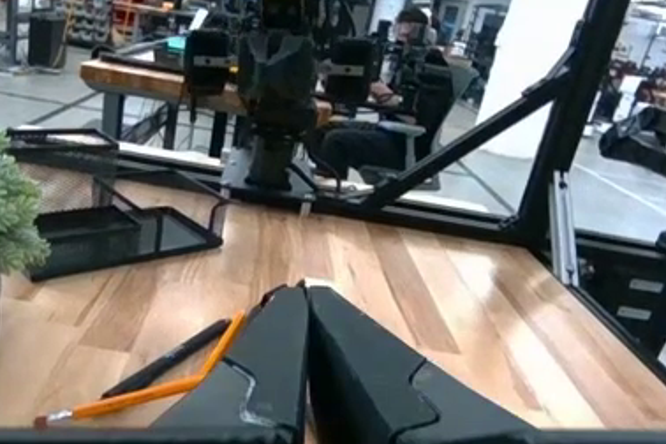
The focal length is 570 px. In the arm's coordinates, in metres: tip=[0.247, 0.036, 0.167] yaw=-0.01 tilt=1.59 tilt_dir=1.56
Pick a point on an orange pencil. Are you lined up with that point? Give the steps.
Orange pencil: at (145, 395)
Where the gripper would land, going straight down: below the image
Error right in the image ≈ -0.056 m
Error up in the image ≈ 0.193 m
Image right, in the arm's axes = (cos(yaw), sin(yaw)) = (cos(-0.01), sin(-0.01)) = (1.000, -0.010)
Image up, in the arm's axes = (-sin(yaw), cos(yaw)) = (0.010, 1.000)
Move = error right × image right + error up × image up = -0.056 × (1.000, -0.010) + 0.193 × (0.010, 1.000) = (-0.054, 0.194) m
Goal = tip + move = (0.247, 0.036) + (-0.054, 0.194) = (0.193, 0.230) m
Distance to move = √((-0.054)² + 0.194²) = 0.201 m
Lined up (within 0.02 m)? 0.201 ≥ 0.02, so no
